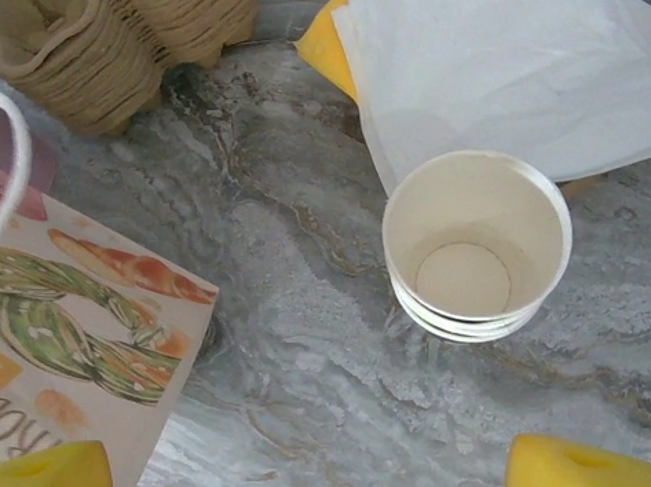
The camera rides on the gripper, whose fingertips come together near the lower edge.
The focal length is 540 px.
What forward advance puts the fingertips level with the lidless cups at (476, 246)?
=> 259mm
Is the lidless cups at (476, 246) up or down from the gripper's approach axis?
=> down
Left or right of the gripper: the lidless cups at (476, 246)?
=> right
